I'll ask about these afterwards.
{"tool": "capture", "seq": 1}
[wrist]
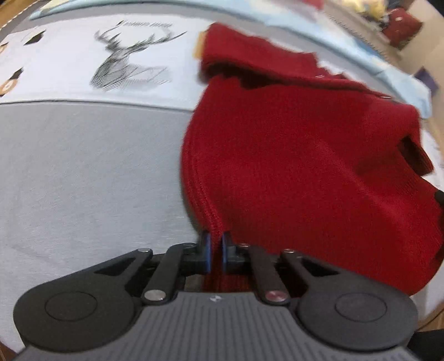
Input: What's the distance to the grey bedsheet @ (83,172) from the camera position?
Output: Depth: 0.170 metres.
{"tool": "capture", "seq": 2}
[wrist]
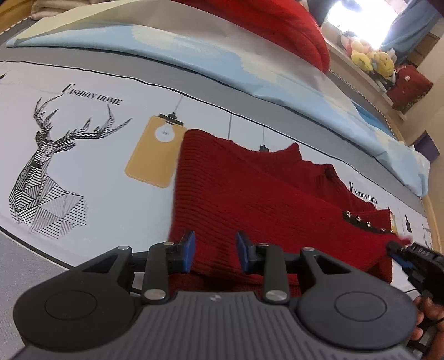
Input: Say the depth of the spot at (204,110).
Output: It's roughly 0.348 metres from the lens.
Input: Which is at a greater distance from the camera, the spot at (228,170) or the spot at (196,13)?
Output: The farther one is the spot at (196,13).
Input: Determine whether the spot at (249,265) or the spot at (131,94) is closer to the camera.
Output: Looks like the spot at (249,265).
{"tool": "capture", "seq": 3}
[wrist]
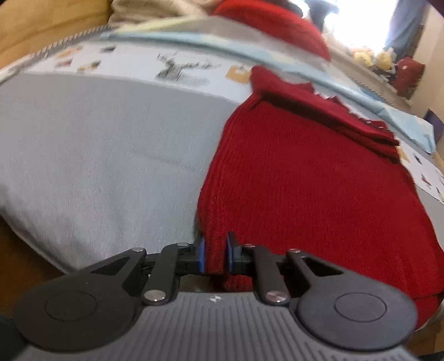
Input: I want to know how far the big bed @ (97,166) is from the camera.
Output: 0.211 metres from the camera.
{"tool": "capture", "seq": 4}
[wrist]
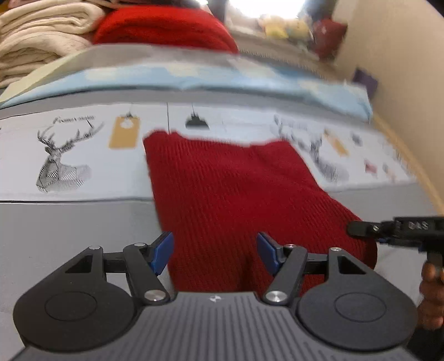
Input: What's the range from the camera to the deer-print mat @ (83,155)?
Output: Approximately 0.339 metres.
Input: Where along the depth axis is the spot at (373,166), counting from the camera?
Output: It's roughly 0.560 metres from the lens.
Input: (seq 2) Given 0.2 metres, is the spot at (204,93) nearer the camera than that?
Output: No.
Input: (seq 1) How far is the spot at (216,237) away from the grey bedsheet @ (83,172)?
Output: Approximately 0.142 metres.
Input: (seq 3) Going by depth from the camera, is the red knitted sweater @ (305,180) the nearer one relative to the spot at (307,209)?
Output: No.
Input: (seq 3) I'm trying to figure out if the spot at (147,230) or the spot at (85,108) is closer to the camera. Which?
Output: Looks like the spot at (147,230).
